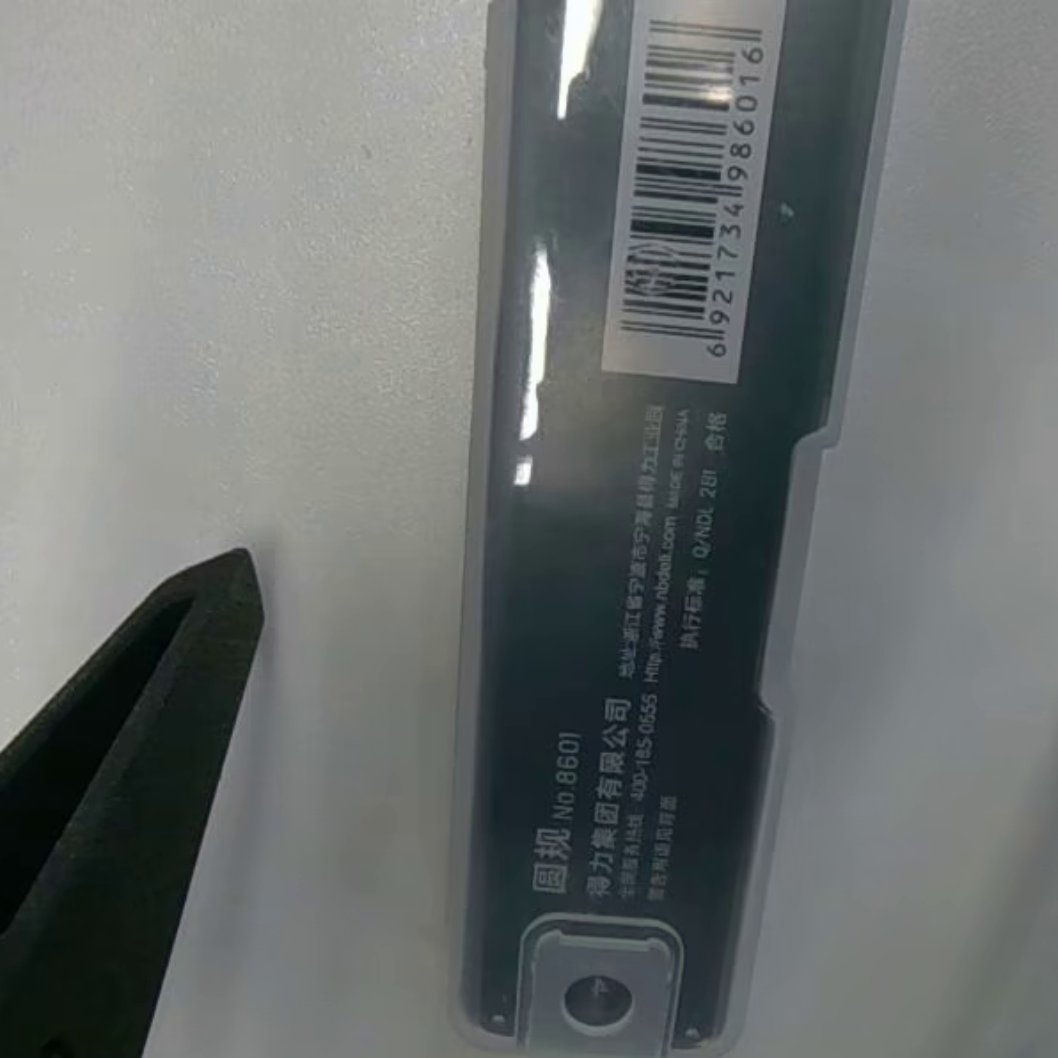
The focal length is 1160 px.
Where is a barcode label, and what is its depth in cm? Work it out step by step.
Pixel: (702, 55)
Endpoints: (619, 178), (761, 192)
Span in pixels = √((761 - 619)² + (192 - 178)²) = 143 px
True span ≈ 1.3 cm
Distance from the camera = focal length × true span / span in pixels = 1160 × 1.3 / 143 = 10.5 cm
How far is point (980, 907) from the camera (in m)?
0.150
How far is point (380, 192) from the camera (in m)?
0.123
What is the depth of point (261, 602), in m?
0.130
